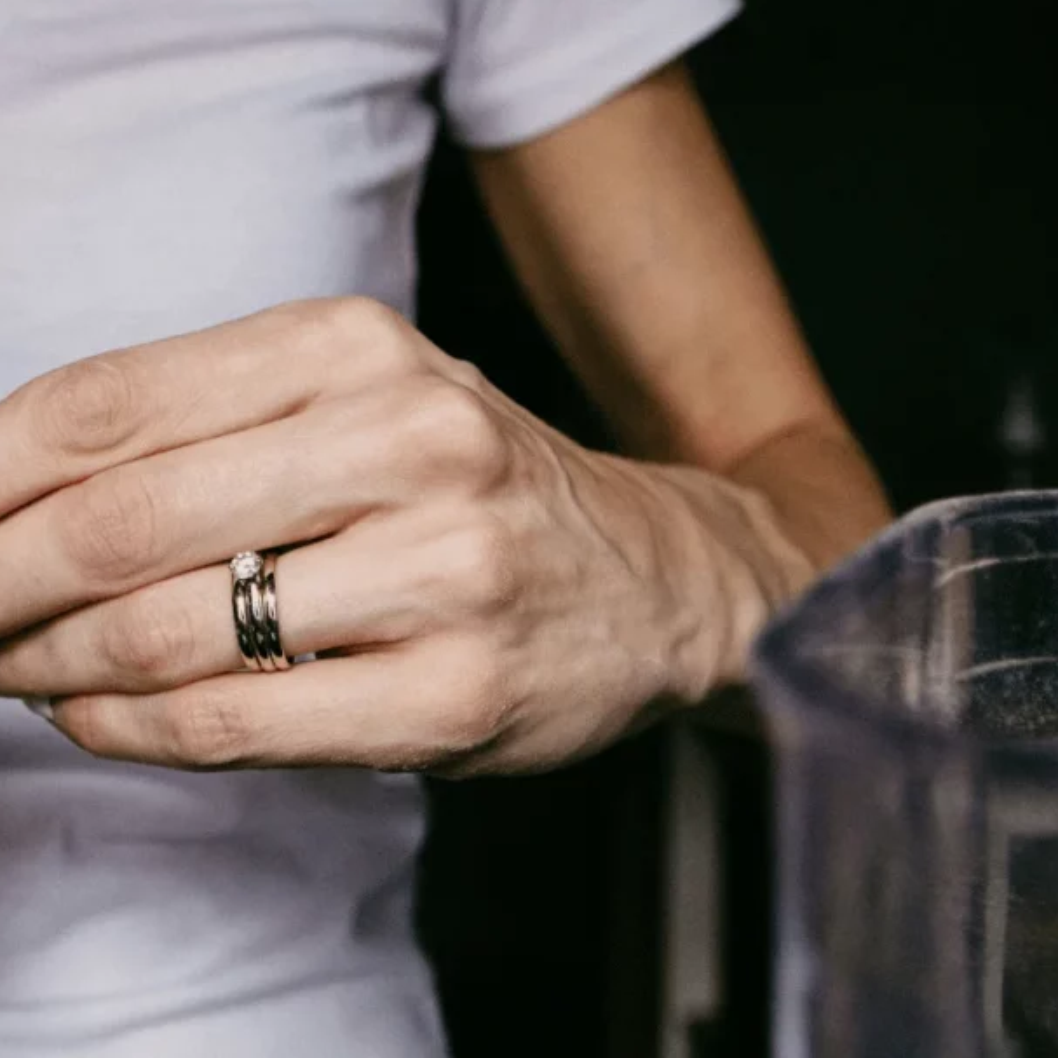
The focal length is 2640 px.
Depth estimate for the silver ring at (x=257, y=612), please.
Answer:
That's 38.3 cm.
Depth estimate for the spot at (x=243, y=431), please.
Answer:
That's 38.1 cm.
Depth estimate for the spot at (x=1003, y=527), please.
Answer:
That's 31.9 cm.
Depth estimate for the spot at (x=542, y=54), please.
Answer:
That's 53.0 cm.
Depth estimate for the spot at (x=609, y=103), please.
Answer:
That's 53.6 cm.
